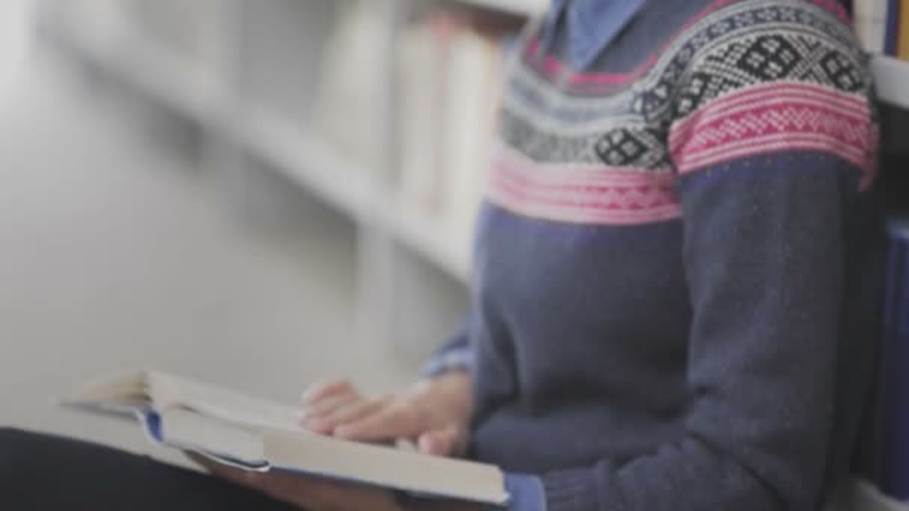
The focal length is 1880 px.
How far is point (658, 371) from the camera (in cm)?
130.2
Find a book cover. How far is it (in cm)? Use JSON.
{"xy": [275, 437], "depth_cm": 119.8}
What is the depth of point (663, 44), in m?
1.258
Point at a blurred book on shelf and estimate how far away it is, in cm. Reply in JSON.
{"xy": [449, 114], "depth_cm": 219.2}
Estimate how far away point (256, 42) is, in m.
2.891
